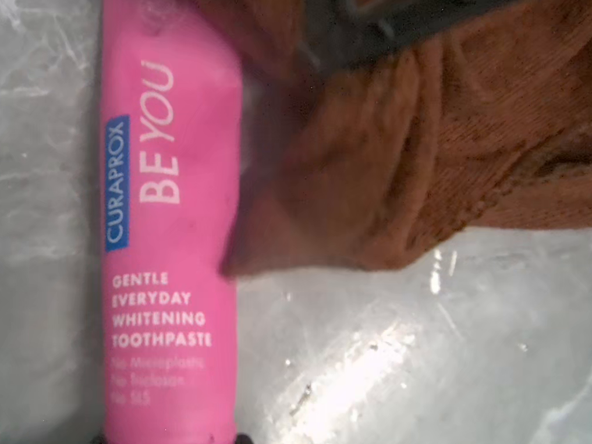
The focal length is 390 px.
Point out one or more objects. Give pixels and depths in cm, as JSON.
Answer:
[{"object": "pink toothpaste tube", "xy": [170, 221], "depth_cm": 8.4}, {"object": "cloth", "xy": [484, 136], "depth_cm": 13.1}]

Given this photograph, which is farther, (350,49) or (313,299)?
(313,299)

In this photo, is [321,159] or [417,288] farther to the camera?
[417,288]

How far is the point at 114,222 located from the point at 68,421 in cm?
5.0

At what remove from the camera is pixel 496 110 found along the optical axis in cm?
13.1

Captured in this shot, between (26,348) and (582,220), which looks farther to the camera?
(582,220)

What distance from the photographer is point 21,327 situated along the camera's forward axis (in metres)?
0.086

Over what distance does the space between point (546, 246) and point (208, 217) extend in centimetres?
10.9

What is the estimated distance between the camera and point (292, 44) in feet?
0.318

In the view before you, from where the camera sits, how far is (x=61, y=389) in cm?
8.7

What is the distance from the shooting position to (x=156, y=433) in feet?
0.246

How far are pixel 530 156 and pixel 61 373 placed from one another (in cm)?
14.3

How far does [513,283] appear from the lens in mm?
139

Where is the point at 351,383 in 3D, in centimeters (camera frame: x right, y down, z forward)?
(1.3, 4.1, 11.4)

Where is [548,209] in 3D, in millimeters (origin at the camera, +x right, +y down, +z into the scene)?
(70, -3, 142)

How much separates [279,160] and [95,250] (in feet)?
0.190

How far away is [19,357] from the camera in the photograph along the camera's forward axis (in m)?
0.084

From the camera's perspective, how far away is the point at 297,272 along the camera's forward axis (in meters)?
0.115
